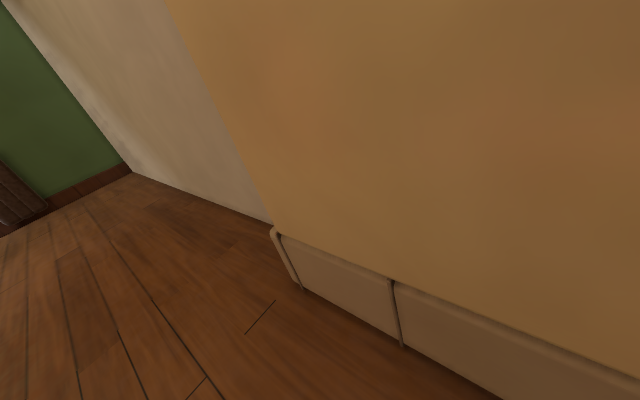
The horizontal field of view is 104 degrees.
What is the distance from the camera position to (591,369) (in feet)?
0.947

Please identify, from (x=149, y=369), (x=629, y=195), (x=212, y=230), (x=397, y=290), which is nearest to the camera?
(x=629, y=195)

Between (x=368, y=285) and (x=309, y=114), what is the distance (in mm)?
342

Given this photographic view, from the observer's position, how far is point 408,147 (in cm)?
26.6

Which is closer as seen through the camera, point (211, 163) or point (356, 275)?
point (356, 275)

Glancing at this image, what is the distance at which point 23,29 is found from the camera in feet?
6.143

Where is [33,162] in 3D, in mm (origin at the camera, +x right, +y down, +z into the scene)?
(-2308, -302, 2038)

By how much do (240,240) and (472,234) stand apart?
0.932 meters

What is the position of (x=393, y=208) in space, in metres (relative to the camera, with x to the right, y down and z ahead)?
(0.096, 0.011, 0.331)

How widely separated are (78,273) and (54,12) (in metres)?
1.268

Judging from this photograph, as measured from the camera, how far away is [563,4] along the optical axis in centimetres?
14.9

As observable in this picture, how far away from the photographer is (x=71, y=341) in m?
0.848

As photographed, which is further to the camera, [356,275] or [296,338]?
[296,338]

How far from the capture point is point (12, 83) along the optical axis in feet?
6.211

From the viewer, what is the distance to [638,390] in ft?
0.874

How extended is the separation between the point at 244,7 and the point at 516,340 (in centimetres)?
53.7

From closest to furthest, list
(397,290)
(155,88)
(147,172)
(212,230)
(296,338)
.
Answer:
(397,290) < (296,338) < (155,88) < (212,230) < (147,172)

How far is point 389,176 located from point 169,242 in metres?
1.223

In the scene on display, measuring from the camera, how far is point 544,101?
0.586ft

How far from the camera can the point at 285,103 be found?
343 millimetres

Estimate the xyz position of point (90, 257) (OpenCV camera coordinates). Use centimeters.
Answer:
(-117.8, 29.5, 129.8)

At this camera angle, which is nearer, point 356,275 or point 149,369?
point 356,275

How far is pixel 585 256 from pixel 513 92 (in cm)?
16.0
